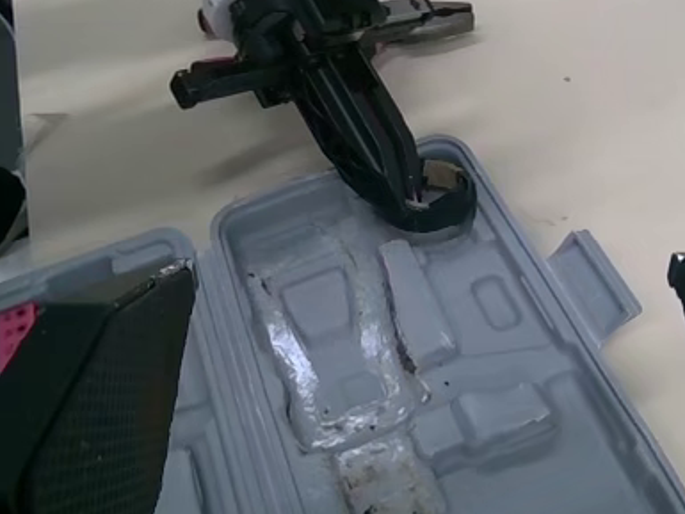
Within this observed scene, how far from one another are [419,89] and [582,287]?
0.463 ft

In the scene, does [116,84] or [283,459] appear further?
[116,84]

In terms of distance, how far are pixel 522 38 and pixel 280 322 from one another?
0.683 feet

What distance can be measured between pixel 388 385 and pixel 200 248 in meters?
0.110

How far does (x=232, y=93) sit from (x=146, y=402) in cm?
21.2

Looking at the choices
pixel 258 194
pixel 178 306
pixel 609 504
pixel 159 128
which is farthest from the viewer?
pixel 159 128

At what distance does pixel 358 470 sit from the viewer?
24.8cm

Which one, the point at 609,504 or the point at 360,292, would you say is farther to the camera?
the point at 360,292

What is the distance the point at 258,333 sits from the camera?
28.3 cm

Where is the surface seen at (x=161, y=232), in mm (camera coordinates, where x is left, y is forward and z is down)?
(78, 303, -11)

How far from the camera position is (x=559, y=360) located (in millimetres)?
259

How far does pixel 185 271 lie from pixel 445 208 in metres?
0.195

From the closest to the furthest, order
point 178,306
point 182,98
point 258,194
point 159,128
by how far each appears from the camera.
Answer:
1. point 178,306
2. point 182,98
3. point 258,194
4. point 159,128

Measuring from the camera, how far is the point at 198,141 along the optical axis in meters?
0.358

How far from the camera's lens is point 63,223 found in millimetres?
339

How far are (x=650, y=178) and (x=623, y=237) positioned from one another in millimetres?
37

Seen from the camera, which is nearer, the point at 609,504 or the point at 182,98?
the point at 609,504

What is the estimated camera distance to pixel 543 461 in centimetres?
24.1

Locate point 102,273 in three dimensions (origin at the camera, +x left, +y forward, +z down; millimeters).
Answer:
(102, 302, 6)

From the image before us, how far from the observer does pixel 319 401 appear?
0.868 ft

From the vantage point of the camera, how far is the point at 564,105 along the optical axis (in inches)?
13.40

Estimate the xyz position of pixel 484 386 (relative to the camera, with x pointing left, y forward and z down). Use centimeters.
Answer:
(-5.2, 25.7, 4.7)

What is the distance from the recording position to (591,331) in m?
0.259
